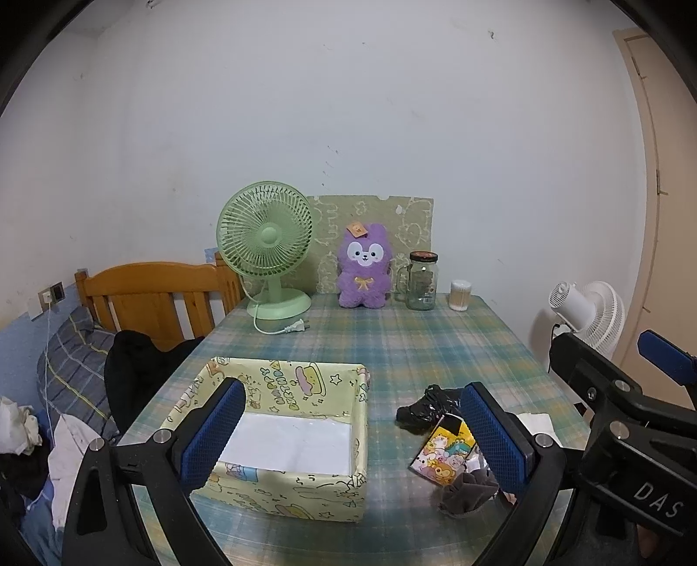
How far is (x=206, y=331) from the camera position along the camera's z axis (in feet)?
2.704

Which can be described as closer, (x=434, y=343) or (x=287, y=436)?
(x=287, y=436)

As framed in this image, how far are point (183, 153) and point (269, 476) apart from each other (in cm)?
87.4

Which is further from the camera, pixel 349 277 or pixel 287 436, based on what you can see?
pixel 349 277

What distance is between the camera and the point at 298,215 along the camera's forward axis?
0.537 meters

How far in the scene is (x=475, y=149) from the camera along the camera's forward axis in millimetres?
603

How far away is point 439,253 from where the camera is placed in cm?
72.8

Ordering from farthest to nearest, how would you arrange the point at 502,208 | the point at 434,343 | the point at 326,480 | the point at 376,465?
the point at 502,208 > the point at 434,343 > the point at 376,465 > the point at 326,480

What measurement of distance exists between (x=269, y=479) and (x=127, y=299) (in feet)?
3.415

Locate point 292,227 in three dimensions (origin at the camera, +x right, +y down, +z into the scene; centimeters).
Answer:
(-12.3, -16.3, 53.9)

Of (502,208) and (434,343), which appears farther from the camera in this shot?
(502,208)

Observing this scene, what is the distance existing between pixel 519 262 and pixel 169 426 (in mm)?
917

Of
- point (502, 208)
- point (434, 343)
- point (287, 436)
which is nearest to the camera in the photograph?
point (287, 436)

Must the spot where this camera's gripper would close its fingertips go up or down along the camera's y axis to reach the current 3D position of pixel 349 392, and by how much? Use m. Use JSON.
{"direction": "down", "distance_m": 0.069}

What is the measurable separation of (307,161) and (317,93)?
20.8cm

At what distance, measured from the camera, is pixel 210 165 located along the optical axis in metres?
0.633

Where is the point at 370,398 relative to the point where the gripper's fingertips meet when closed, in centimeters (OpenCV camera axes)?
(3.0, 10.5, 25.3)

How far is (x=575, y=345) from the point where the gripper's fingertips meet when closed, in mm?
107

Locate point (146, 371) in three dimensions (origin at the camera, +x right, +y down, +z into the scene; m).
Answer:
(-0.657, 0.216, 0.658)

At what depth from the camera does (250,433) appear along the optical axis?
0.299m

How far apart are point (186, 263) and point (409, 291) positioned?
693mm

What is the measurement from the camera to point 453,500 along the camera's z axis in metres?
0.177

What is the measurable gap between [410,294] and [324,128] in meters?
0.501

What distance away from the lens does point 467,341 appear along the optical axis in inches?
20.36

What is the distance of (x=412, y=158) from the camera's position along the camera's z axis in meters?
0.629

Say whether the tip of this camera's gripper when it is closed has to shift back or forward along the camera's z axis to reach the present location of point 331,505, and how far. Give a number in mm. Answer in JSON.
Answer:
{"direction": "forward", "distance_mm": 50}

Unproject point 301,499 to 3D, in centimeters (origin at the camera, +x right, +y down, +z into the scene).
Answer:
(-4.1, 16.2, 17.8)
